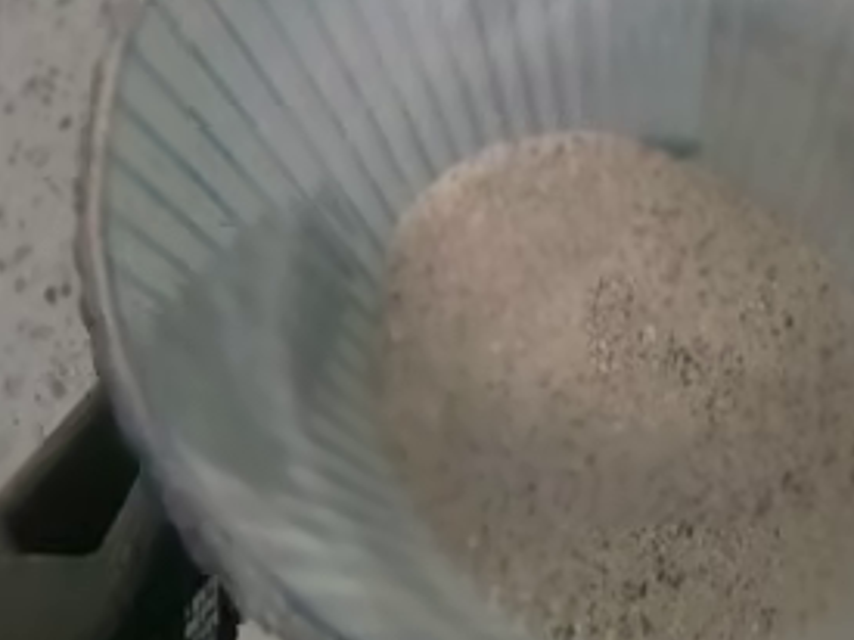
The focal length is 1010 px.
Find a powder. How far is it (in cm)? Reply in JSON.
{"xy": [638, 361], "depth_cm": 16.7}
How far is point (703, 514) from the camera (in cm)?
15.8
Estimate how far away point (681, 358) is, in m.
0.167
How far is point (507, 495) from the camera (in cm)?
16.0
